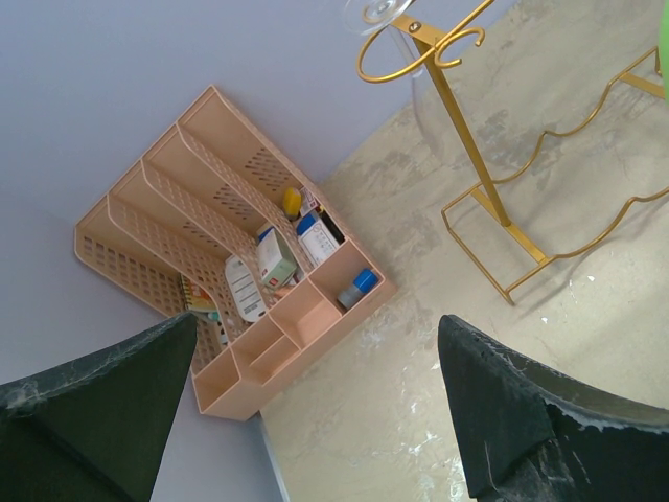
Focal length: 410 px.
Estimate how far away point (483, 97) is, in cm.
67.9
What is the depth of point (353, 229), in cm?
70.5
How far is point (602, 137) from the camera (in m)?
0.537
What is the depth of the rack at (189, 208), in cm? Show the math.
Physical size ≈ 40.9 cm
Opposite edges: (139, 159), (312, 362)
Apparent size = √((312 - 139)² + (362 - 159)²) = 267 px
Distance = focal length × physical size / apparent size = 410 × 40.9 / 267 = 62.8 cm
